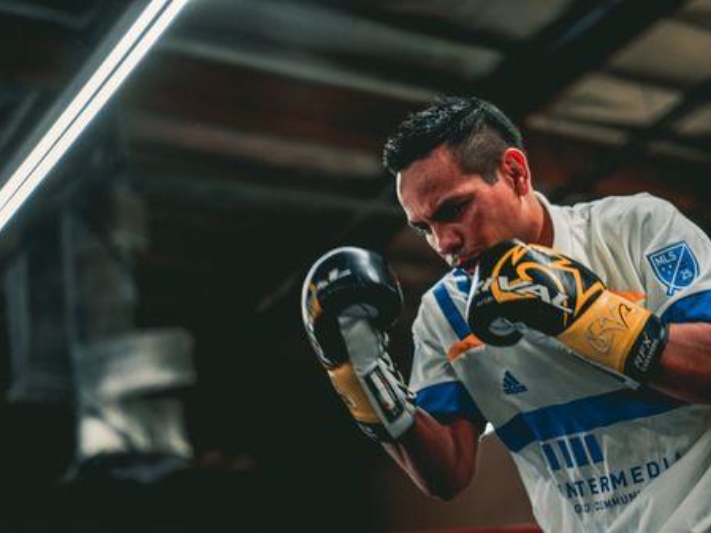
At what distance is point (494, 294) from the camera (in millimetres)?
1663

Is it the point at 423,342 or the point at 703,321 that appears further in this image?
the point at 423,342

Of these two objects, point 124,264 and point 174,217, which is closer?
point 124,264

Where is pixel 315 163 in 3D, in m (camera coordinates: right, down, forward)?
(-0.24, -0.63, 6.29)

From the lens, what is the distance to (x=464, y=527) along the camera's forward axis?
888 cm

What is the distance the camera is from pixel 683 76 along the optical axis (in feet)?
19.6

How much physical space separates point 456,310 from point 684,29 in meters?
4.03

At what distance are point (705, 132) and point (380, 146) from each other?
229cm

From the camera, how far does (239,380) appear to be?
914 centimetres

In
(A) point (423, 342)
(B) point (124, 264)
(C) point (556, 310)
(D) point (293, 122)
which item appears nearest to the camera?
(C) point (556, 310)

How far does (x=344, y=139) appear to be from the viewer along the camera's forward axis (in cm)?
564

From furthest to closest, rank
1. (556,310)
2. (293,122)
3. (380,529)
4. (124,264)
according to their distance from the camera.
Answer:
(380,529), (293,122), (124,264), (556,310)

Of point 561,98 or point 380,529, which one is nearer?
point 561,98

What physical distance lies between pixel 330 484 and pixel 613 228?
27.0ft

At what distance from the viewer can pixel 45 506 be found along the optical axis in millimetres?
8146

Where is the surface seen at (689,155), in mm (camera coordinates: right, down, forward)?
(2220, -737, 6777)

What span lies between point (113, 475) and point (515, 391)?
2.89 metres

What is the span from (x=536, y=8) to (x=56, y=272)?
273 cm

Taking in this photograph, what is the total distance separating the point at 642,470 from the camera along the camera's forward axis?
1733mm

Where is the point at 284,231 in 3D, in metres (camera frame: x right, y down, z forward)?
(-0.48, -0.24, 6.96)

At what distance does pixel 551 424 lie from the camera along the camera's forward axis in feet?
6.07

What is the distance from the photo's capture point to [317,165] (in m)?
6.30

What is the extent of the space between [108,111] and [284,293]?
2.73m
